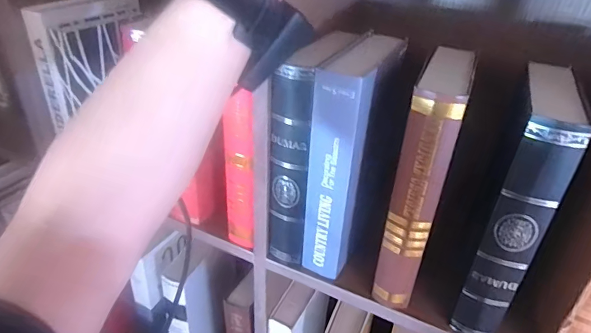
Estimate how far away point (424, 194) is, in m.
0.464
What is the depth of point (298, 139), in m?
0.506
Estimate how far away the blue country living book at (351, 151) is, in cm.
52.0
